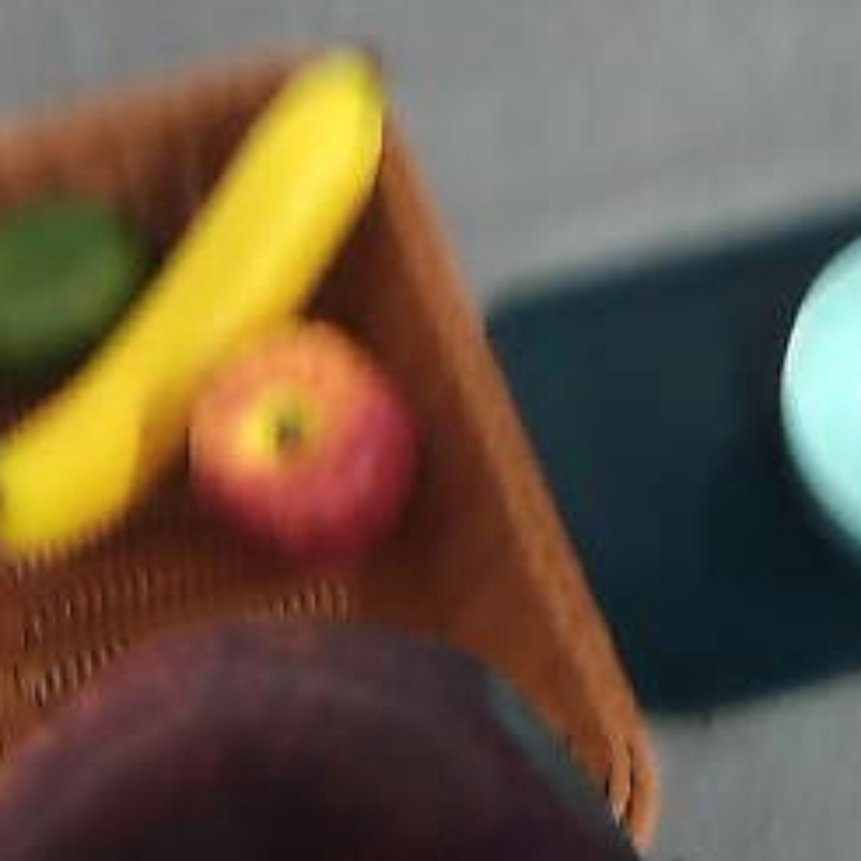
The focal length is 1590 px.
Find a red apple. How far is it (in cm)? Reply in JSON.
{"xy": [306, 435], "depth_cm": 45.5}
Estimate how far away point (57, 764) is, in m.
0.101
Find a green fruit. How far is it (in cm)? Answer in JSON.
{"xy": [47, 274], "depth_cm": 49.7}
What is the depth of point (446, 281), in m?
0.486
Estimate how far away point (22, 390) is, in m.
0.530
